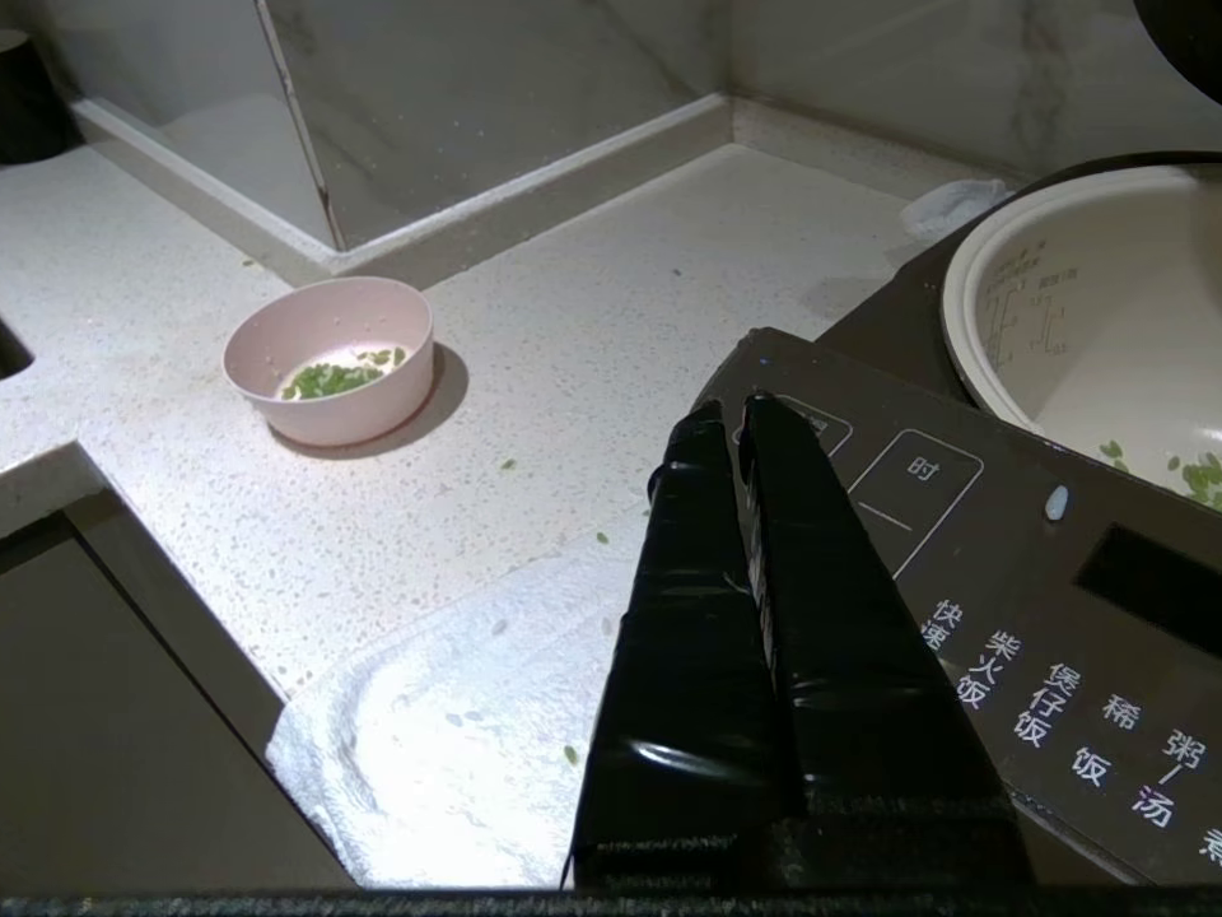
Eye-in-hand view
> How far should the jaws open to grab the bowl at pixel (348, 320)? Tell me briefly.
11.8 cm wide.
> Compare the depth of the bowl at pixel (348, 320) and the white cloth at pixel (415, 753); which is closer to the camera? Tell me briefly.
The white cloth.
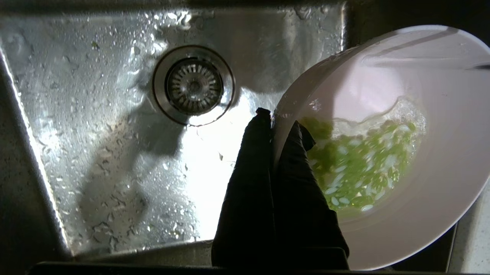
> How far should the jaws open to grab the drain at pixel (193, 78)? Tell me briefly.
11.5 cm wide.
